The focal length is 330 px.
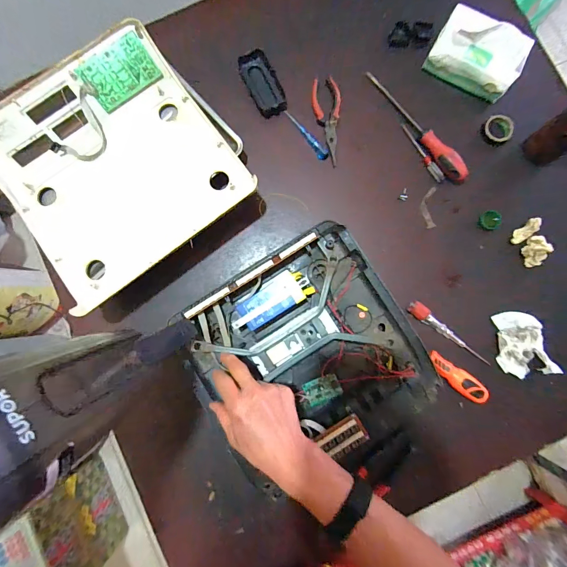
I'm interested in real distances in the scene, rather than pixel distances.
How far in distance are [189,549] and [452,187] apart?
0.739 metres

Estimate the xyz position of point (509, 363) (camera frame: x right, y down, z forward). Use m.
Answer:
(0.364, 0.130, 0.538)

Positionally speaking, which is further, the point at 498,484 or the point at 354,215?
the point at 498,484

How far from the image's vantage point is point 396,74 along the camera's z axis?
611mm

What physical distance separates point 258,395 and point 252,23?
0.642 meters

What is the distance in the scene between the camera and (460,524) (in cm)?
127.3

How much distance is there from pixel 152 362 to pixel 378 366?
368 millimetres

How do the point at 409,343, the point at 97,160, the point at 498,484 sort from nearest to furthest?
the point at 409,343 < the point at 97,160 < the point at 498,484

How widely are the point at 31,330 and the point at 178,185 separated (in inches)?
38.41

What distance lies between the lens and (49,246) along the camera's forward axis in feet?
1.707

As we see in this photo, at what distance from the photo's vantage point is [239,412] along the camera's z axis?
391 mm

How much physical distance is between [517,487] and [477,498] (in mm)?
147

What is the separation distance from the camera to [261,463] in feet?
1.243

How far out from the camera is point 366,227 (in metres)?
0.595

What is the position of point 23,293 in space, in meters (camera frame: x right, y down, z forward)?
(-0.850, 0.034, 1.079)

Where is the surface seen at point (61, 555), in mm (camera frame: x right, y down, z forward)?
(-624, 765, 941)

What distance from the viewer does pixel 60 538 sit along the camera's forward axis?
95.2cm

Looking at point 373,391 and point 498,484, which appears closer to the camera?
point 373,391

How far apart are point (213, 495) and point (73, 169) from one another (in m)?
0.582

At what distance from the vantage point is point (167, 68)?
0.543 metres

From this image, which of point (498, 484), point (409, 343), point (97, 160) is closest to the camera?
point (409, 343)

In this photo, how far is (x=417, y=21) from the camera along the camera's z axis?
0.595 m
